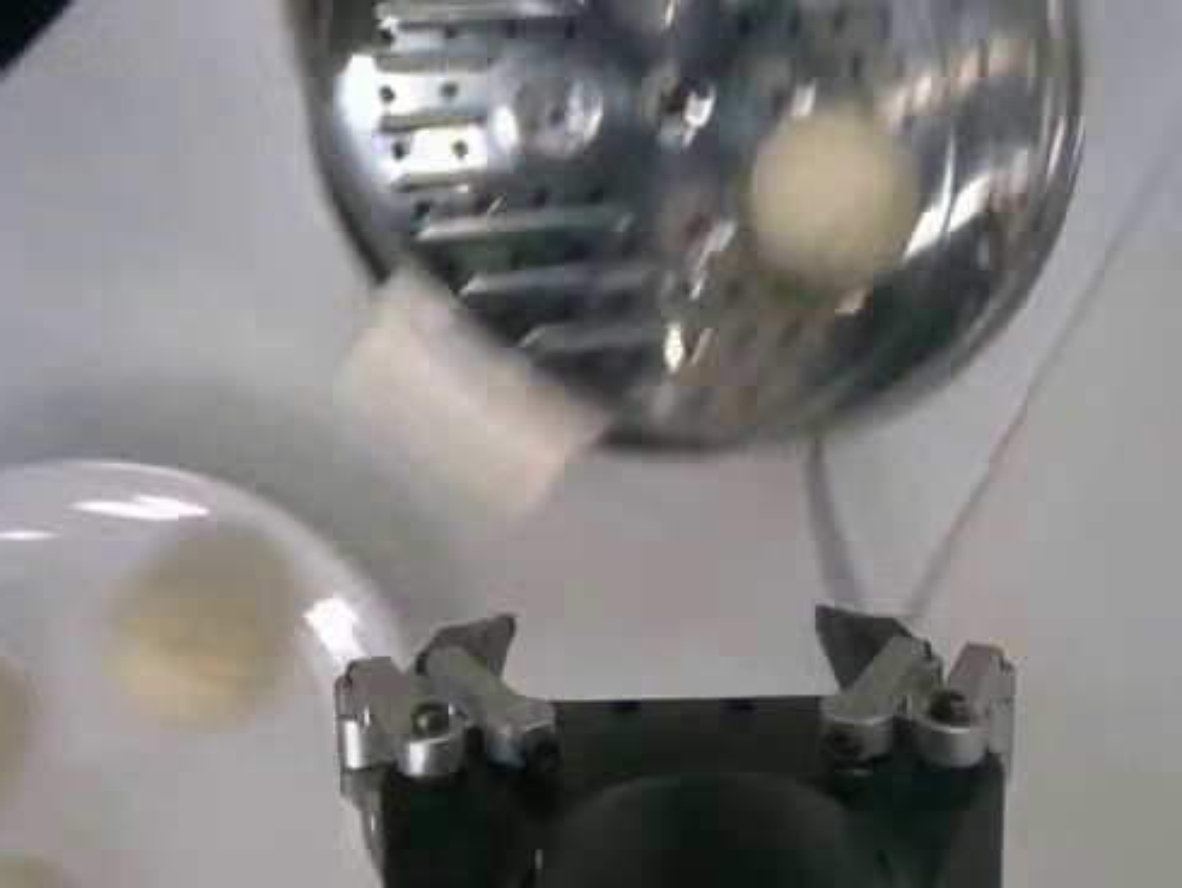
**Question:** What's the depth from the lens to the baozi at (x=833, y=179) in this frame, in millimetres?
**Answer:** It's 314 mm away.

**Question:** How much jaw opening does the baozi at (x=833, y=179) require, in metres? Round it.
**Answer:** I'd put it at 0.07 m.

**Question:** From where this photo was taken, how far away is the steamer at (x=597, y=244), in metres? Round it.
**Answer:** Roughly 0.32 m from the viewpoint.

